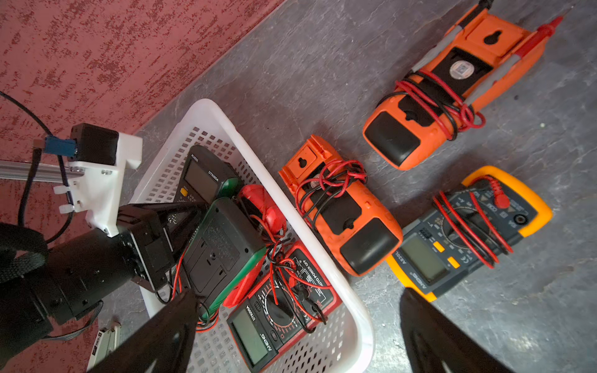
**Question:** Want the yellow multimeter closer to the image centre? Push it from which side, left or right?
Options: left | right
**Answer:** right

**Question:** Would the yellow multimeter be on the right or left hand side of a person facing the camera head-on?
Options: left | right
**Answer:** left

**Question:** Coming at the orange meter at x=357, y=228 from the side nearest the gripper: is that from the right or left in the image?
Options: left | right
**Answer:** left

